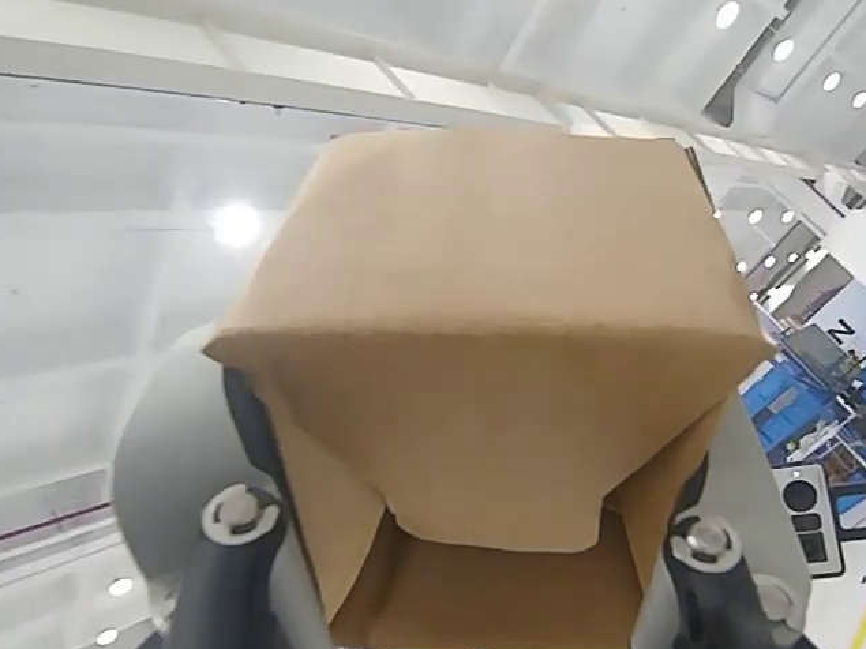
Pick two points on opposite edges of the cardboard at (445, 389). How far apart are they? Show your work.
Real size ~ 7.2 cm
Edges: (254, 385), (730, 395)
Size in the image = sqrt((730 - 254)**2 + (395 - 385)**2) = 476 px
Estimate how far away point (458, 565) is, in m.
0.144
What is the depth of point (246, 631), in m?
0.075
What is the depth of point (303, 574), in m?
0.089
